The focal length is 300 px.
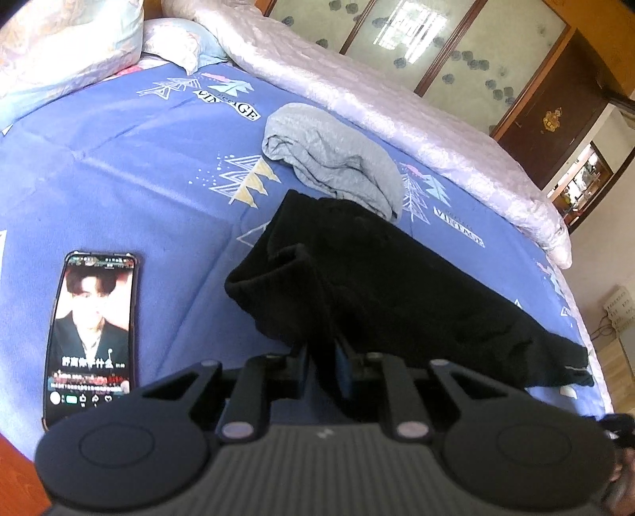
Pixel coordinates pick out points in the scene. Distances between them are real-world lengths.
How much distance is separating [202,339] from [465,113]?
7.735 feet

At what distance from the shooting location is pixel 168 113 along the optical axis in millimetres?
417

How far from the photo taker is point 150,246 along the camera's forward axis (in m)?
0.253

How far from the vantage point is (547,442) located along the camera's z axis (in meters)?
0.045

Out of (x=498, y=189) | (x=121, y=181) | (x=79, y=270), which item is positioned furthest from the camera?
(x=498, y=189)

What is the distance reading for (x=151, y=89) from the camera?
0.449 metres

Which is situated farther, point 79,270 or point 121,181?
point 121,181

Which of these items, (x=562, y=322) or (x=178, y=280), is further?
(x=562, y=322)

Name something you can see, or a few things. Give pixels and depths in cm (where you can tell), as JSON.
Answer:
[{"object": "black pants", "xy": [376, 270]}, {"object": "blue bed sheet", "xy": [119, 179], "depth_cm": 28.3}, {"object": "folded grey garment", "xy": [333, 154], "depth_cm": 42.9}, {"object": "lit phone", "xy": [93, 333], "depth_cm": 16.8}]

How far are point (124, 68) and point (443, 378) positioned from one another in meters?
0.828

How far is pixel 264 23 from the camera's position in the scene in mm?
931

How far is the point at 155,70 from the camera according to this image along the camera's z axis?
0.515 metres

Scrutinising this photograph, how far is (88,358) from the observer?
0.155 m

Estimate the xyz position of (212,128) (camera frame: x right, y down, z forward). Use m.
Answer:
(-0.195, -0.249, 0.440)

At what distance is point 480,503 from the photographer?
3.5 cm

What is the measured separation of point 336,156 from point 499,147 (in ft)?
4.358

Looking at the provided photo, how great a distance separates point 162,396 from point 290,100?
0.801m

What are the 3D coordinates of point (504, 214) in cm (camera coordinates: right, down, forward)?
(61.5, -20.3, 87.5)
